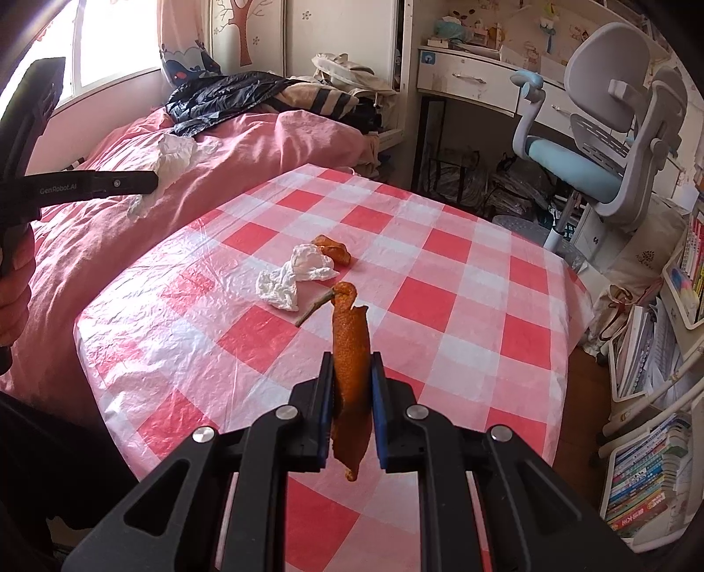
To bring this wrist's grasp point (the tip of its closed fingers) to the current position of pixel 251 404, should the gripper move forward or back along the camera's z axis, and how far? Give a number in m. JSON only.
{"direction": "forward", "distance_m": 0.051}

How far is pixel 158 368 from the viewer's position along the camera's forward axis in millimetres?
190

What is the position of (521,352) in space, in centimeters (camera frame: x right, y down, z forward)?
(15.9, 5.3, 21.4)

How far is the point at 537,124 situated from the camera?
0.714 meters

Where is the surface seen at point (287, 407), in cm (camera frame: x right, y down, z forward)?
(-2.0, 3.5, 7.8)

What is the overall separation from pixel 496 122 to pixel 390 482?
1.658 metres

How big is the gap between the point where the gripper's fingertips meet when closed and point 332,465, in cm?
8.0

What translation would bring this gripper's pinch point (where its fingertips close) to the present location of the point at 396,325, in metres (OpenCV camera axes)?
(0.038, -0.010, 0.110)

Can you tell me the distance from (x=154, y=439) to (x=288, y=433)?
0.169 metres

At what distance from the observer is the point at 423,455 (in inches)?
2.50

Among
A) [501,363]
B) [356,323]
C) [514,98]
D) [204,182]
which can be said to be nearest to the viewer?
[356,323]

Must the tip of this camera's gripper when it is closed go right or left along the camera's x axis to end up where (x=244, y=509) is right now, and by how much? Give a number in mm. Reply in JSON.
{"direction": "left", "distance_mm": 24}

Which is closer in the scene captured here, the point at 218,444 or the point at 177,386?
the point at 218,444

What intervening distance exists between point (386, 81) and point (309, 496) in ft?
4.048

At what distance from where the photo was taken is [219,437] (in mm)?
66

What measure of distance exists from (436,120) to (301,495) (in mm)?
1547

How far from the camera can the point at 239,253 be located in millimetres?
303

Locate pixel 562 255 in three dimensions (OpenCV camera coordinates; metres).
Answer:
(0.698, -0.134, 0.693)

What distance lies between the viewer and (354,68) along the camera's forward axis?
72.6 cm

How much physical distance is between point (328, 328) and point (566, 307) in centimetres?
28.1

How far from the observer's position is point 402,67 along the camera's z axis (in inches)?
29.52

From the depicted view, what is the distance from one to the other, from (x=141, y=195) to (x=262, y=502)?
22.2cm

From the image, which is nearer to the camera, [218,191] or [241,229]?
[241,229]

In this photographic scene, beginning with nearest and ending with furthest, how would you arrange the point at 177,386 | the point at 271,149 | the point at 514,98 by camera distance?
1. the point at 177,386
2. the point at 271,149
3. the point at 514,98

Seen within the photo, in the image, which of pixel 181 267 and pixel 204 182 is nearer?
pixel 181 267

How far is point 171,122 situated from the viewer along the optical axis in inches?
31.68

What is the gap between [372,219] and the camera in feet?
1.178
